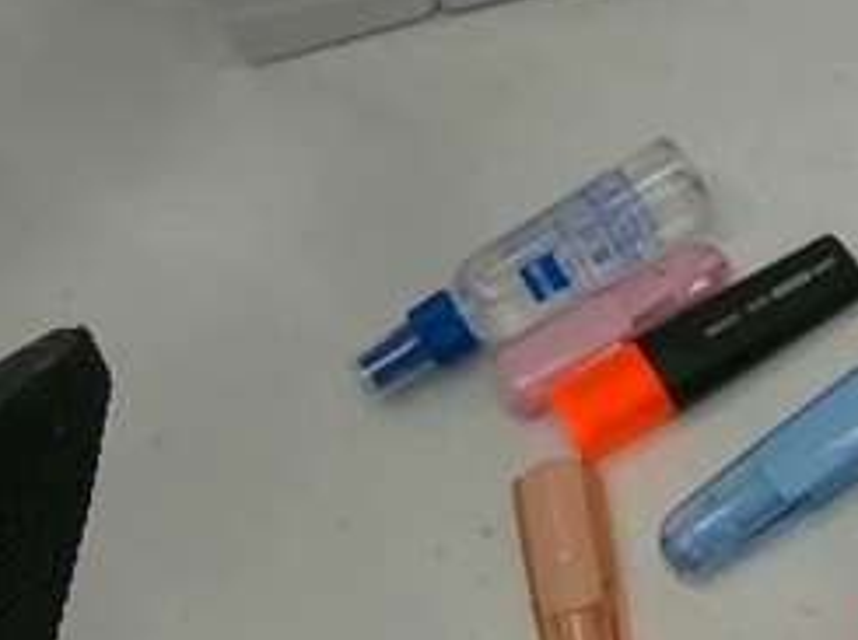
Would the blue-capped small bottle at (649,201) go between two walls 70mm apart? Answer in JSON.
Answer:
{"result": true}
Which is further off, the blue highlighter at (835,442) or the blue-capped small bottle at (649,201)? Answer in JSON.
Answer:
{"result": "blue-capped small bottle"}
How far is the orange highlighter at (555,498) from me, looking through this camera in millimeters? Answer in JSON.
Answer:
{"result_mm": 410}
